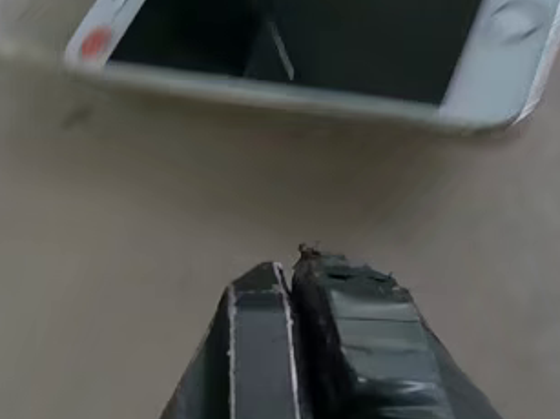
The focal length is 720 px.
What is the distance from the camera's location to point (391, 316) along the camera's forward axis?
7.6 centimetres

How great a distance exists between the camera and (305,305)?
79mm

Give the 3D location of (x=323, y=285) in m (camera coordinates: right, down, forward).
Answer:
(0.005, 0.008, 0.079)

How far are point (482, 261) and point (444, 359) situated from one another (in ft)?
0.253

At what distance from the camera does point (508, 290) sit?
0.463 feet

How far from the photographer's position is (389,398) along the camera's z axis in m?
0.065

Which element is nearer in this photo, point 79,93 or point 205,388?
point 205,388

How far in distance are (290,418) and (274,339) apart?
10mm

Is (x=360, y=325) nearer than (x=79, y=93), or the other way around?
(x=360, y=325)

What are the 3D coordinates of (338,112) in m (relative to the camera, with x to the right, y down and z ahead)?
(0.012, -0.021, 0.154)

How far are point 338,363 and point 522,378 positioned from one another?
74 mm

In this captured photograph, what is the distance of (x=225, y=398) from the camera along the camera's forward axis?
0.214ft

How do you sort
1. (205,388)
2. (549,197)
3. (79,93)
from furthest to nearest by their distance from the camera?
(79,93) > (549,197) > (205,388)

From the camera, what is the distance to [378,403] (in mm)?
64

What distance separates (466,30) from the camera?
15.2 centimetres

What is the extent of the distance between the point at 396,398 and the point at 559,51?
0.128 metres

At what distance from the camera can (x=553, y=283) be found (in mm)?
140

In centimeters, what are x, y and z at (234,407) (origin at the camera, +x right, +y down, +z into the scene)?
(-0.4, 1.8, 6.4)

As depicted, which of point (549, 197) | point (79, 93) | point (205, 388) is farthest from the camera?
point (79, 93)

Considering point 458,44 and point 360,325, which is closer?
point 360,325

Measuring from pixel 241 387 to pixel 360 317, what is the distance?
0.015m

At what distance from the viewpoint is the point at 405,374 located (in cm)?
6.8
